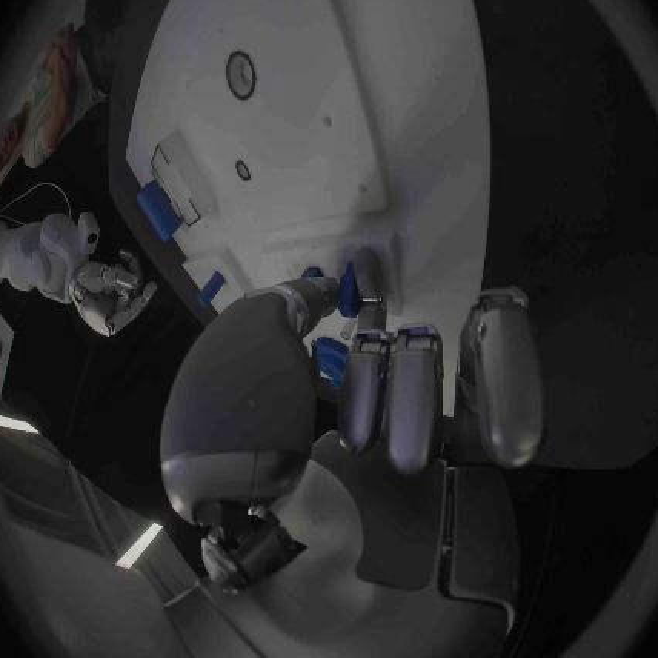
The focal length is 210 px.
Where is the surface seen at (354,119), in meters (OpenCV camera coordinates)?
(0.010, -0.071, 0.070)

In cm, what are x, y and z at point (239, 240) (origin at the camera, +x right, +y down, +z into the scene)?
(-8.9, -6.9, 18.8)

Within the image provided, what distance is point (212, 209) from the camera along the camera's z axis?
0.563 ft

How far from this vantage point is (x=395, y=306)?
0.137 meters

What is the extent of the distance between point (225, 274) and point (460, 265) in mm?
231

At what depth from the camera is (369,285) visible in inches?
4.69

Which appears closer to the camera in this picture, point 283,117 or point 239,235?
point 283,117

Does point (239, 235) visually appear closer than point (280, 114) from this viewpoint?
No

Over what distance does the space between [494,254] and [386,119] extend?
0.260ft

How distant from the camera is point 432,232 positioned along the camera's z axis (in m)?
0.098

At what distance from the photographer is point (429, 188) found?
0.083m

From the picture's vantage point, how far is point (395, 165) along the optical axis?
8.4 centimetres

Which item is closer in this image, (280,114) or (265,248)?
(280,114)

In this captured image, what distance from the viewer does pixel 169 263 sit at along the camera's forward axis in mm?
377

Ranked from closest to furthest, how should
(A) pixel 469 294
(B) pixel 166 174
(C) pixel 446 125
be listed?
(C) pixel 446 125
(A) pixel 469 294
(B) pixel 166 174

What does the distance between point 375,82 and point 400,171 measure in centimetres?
3.5

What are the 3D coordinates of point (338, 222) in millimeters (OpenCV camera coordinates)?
(6, -53, 123)

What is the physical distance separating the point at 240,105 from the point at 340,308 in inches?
4.44

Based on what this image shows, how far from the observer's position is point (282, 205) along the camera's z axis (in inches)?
4.85

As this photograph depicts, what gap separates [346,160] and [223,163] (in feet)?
0.308

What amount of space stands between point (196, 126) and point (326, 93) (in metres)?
0.118

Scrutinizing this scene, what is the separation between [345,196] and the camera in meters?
0.100

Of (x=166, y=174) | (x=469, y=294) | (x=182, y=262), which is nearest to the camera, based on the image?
(x=469, y=294)
